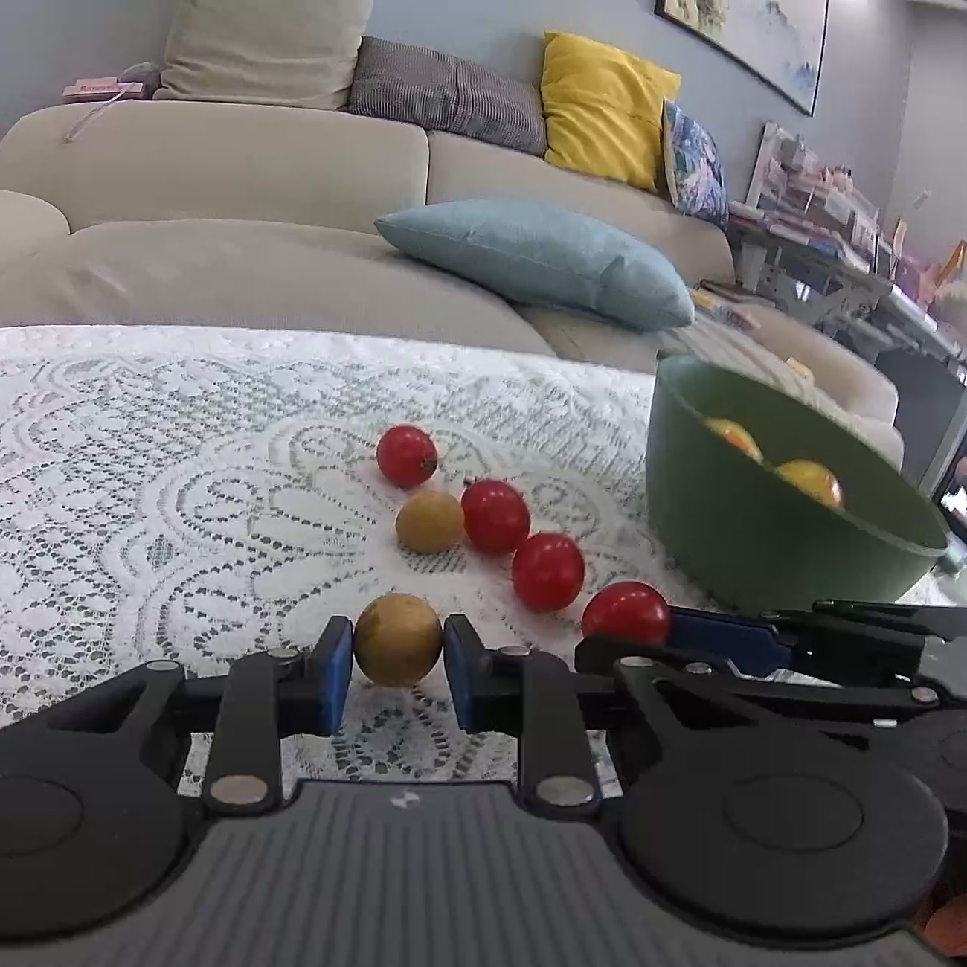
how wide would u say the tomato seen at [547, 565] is About 2.9cm across.
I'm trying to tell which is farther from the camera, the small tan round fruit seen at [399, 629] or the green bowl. The green bowl is the more distant one.
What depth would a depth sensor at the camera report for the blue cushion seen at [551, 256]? I'd estimate 66.6cm.
